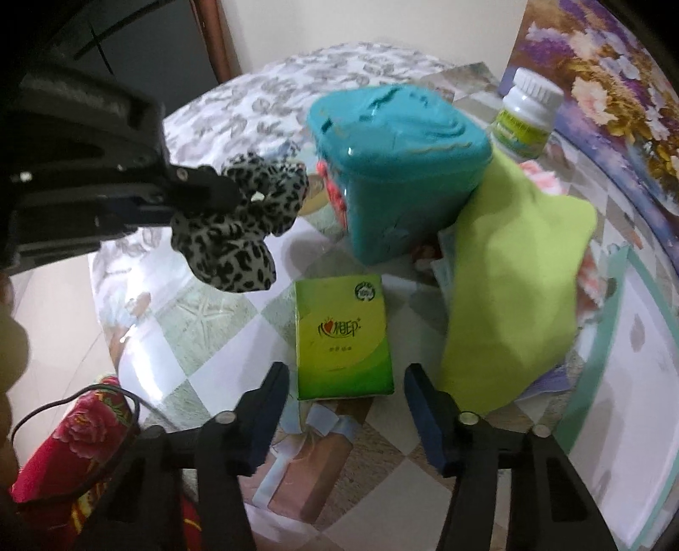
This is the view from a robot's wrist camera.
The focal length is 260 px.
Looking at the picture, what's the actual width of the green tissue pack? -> 4.1 cm
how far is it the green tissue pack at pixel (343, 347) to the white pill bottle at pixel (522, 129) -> 24.7 cm
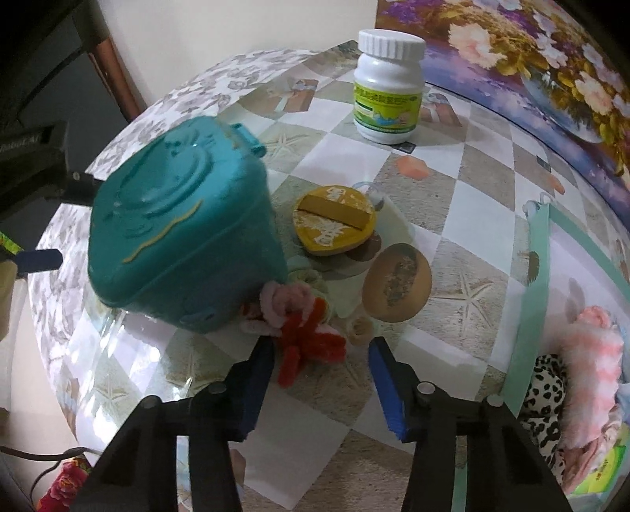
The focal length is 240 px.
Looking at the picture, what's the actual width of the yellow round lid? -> 4.9 cm
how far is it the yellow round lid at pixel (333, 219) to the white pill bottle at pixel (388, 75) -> 11.9 cm
